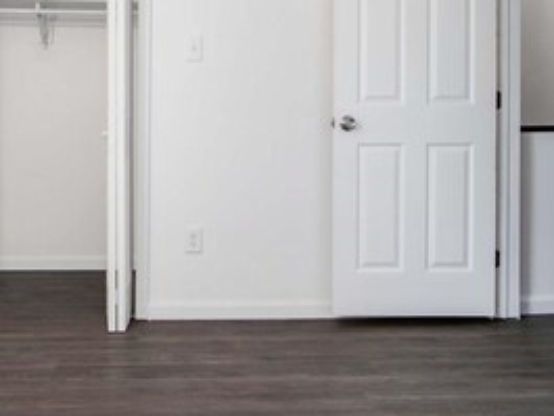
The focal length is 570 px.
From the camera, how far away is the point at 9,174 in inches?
138

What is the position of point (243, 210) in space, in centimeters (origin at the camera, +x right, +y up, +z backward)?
(-19, 0, -288)

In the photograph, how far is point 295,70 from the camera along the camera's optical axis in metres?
2.85

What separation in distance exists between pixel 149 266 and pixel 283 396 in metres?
1.03

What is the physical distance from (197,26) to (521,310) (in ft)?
7.11

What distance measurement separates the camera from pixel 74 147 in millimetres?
3575

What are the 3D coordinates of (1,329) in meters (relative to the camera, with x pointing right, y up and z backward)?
(-1.29, -0.57, -2.53)

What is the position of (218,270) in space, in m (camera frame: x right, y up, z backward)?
(-0.31, -0.30, -2.89)

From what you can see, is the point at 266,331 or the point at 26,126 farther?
the point at 26,126

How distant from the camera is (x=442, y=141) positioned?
9.53 ft

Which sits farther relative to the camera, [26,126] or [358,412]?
[26,126]

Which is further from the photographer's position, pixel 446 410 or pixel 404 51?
pixel 404 51

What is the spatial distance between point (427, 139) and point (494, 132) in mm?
337

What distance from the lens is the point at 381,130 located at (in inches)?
112

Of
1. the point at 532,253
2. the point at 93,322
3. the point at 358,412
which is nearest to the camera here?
the point at 358,412

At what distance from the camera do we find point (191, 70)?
273 centimetres

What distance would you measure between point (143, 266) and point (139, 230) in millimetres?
178

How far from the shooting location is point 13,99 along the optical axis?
11.2 feet

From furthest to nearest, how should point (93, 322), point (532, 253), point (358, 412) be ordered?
point (532, 253)
point (93, 322)
point (358, 412)

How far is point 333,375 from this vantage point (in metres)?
2.34

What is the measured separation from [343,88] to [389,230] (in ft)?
2.36

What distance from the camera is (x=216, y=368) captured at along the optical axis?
2302 millimetres

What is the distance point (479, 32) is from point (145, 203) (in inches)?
70.9
